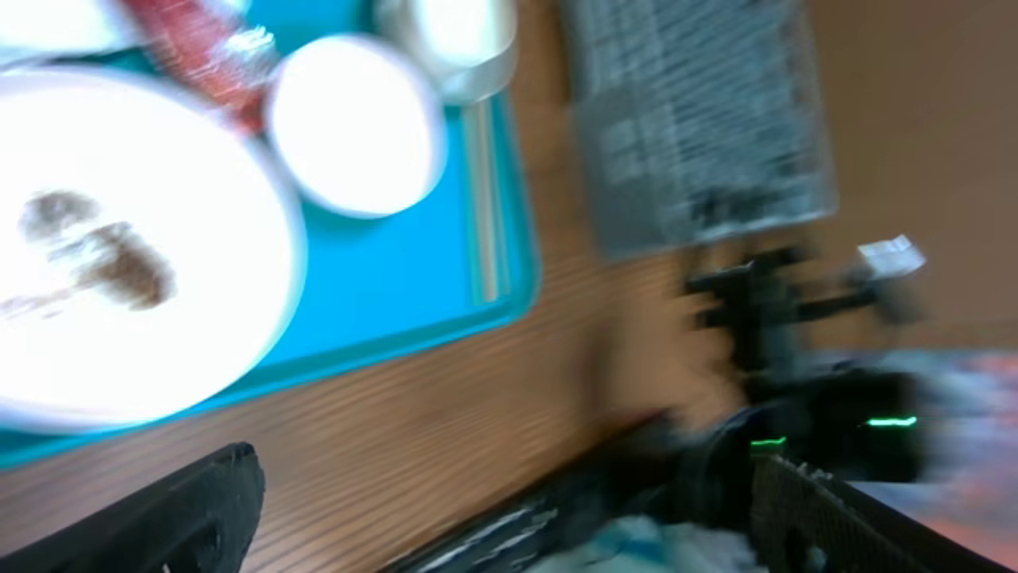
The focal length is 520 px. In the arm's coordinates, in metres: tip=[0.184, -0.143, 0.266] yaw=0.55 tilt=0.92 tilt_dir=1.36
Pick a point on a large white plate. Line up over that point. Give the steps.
Large white plate: pixel (112, 137)
Spot straight below the gripper: (187, 401)
Gap right in the image ≈ -0.050 m
Gap up in the image ≈ 0.144 m
Image right, in the arm's axes = (cos(yaw), sin(yaw)) = (cos(0.55), sin(0.55)) = (0.853, 0.523)
Image up, in the arm's axes = (-sin(yaw), cos(yaw)) = (-0.523, 0.853)
Move = gap right × image right + gap up × image up = -0.050 × (0.853, 0.523) + 0.144 × (-0.523, 0.853) = (-0.118, 0.097) m
New position = tip + move = (0.184, -0.143) + (-0.118, 0.097) = (0.066, -0.046) m
Length of the move = √((-0.118)² + 0.097²) = 0.153 m
Lined up before the move (within 0.02 m)? 0.153 ≥ 0.02, so no
